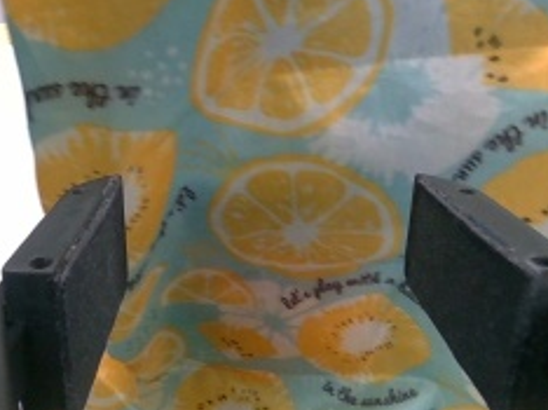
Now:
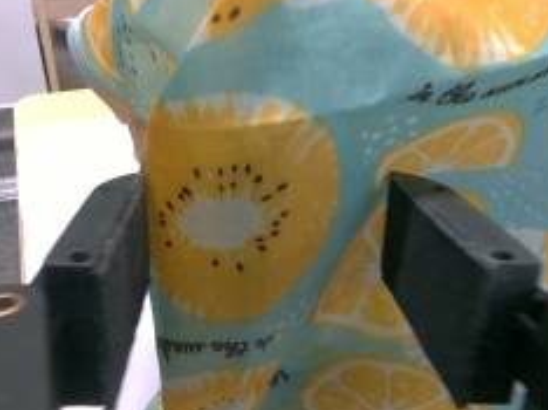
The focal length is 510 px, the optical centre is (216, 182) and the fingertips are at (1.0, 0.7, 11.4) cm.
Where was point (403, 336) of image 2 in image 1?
[303, 127]
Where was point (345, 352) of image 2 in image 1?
[248, 157]
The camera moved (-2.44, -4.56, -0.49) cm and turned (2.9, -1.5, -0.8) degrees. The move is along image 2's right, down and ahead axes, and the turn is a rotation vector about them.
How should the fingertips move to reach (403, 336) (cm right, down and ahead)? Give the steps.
In image 1: (303, 127)
Lens distortion: small
Corrected for the turn = (303, 127) rotated by (-2.9, 1.5, 0.8) degrees = (317, 154)
Shift in y = 154 - 336 = -182 px
Pixels from centre = 154 - 182 = -28 px
Depth = (focal length * move down - pixels from centre * move ahead) / shift = (510 * (-4.56) - (-28) * (-0.49)) / (-182) = (-2325.6 - 13.72) / (-182) = -2339.32 / (-182) = 12.9 cm
Right of the camera = (x - centre x) * depth / focal length = (403 - 216) * 12.9 / 510 = 4.7 cm
Down from the camera = (y - centre y) * depth / focal length = (336 - 182) * 12.9 / 510 = 3.9 cm
Offset = (right, down, depth) - fingertips = (4.7, 3.9, 12.9) - (1.0, 0.7, 11.4) = (3.7, 3.2, 1.5) cm
Would the fingertips close on that exact spot? no
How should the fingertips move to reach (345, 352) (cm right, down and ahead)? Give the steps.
In image 1: (248, 157)
Lens distortion: small
Corrected for the turn = (248, 157) rotated by (-2.9, 1.5, 0.8) degrees = (262, 183)
Shift in y = 183 - 352 = -169 px
Pixels from centre = 183 - 182 = 1 px
Depth = (focal length * move down - pixels from centre * move ahead) / shift = (510 * (-4.56) - 1 * (-0.49)) / (-169) = (-2325.6 - (-0.49)) / (-169) = -2325.11 / (-169) = 13.8 cm
Right of the camera = (x - centre x) * depth / focal length = (345 - 216) * 13.8 / 510 = 3.5 cm
Down from the camera = (y - centre y) * depth / focal length = (352 - 182) * 13.8 / 510 = 4.6 cm
Offset = (right, down, depth) - fingertips = (3.5, 4.6, 13.8) - (1.0, 0.7, 11.4) = (2.5, 3.9, 2.4) cm
Would the fingertips close on that exact spot? no
